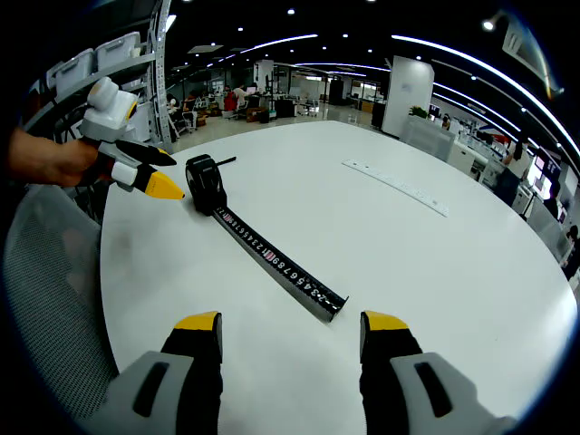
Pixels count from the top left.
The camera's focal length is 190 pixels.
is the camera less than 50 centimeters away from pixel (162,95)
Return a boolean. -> False
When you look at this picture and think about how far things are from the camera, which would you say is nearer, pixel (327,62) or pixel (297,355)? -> pixel (297,355)
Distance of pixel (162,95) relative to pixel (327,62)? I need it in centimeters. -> 617.8
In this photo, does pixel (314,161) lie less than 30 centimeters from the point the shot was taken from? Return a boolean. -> False
